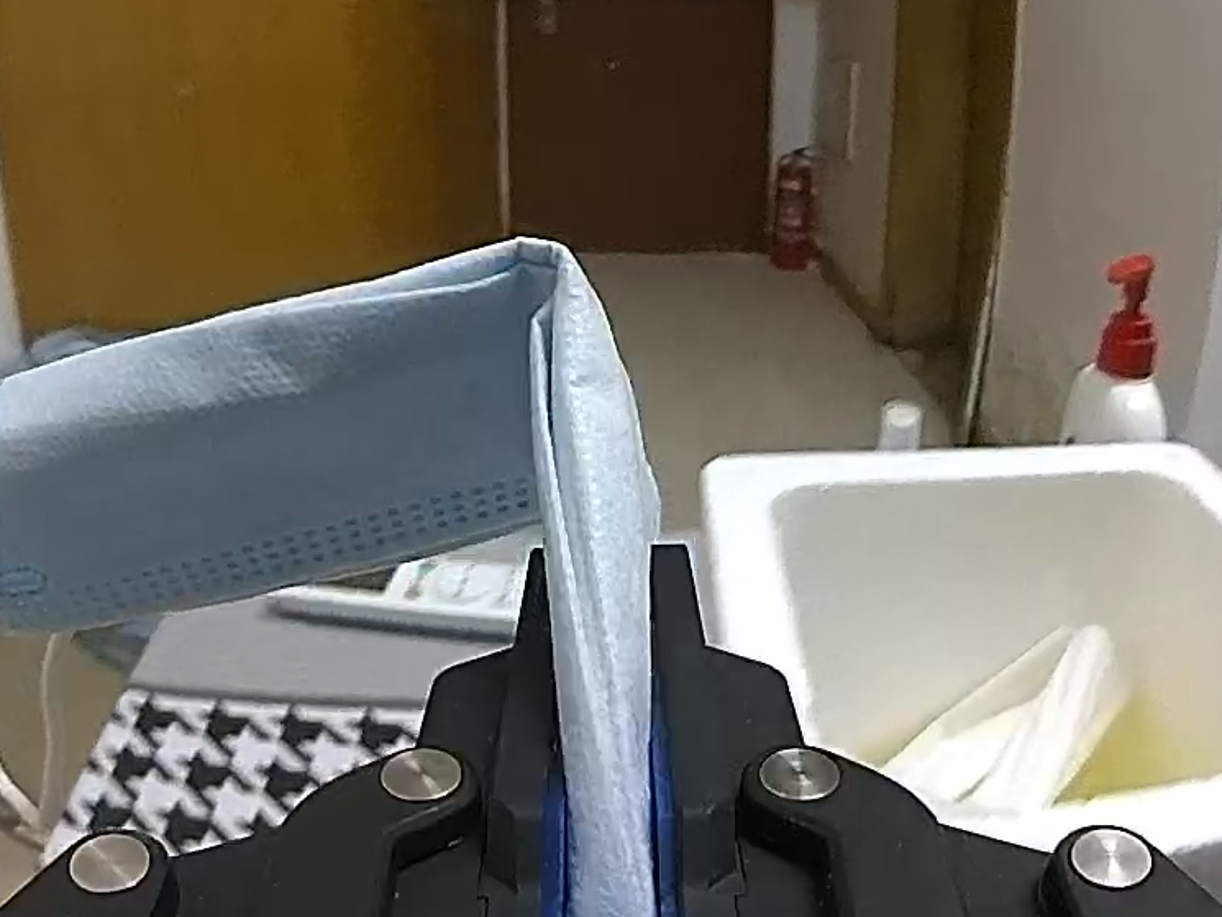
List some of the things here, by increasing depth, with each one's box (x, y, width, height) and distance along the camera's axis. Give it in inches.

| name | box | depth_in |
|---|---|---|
| crumpled white tissue | [881, 625, 249, 190] | 11.6 |
| white pump bottle | [1063, 254, 107, 191] | 16.1 |
| white power strip | [269, 556, 258, 84] | 19.5 |
| red fire extinguisher | [769, 149, 48, 122] | 151.7 |

